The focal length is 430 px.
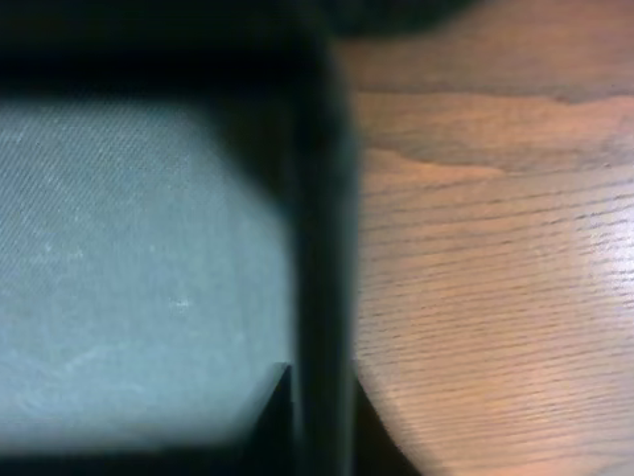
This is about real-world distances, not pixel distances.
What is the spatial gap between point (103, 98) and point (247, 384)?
0.11 meters

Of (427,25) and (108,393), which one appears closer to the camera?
(427,25)

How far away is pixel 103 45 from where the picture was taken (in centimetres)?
9.8

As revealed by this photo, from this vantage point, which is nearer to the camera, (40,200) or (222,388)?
(40,200)

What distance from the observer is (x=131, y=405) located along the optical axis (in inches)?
6.33

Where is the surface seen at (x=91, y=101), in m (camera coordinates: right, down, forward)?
(-0.055, -0.034, 0.104)

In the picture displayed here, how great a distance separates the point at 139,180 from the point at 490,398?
0.17m

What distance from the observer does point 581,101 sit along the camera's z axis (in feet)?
0.40

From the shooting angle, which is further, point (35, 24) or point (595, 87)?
point (595, 87)

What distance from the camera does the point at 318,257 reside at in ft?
0.45

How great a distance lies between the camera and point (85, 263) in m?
0.13

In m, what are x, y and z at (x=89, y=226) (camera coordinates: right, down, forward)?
(-0.065, -0.003, 0.121)

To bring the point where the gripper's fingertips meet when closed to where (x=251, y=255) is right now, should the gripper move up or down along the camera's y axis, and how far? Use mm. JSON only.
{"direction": "up", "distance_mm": 29}

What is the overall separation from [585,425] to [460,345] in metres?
0.10

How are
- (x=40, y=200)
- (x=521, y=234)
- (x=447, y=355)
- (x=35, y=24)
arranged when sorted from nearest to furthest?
1. (x=35, y=24)
2. (x=40, y=200)
3. (x=521, y=234)
4. (x=447, y=355)

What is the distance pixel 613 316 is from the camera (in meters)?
0.17

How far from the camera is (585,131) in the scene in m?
0.13

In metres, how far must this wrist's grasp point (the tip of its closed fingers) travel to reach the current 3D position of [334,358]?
0.07

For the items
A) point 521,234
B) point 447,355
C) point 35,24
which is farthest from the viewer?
point 447,355

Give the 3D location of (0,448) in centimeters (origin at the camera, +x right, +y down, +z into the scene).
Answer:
(-12.3, 8.2, 16.4)

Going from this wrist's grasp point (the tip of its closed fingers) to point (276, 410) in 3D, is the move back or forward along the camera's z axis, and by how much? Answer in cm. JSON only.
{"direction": "back", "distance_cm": 2.2}

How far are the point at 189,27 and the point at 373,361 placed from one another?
129mm

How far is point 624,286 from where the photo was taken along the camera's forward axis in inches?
6.44

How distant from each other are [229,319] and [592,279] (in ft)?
0.44

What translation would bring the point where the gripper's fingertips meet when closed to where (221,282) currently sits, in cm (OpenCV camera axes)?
(-2.9, -2.0, 4.2)

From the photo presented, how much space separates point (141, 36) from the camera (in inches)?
3.88

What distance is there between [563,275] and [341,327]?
8.3 cm
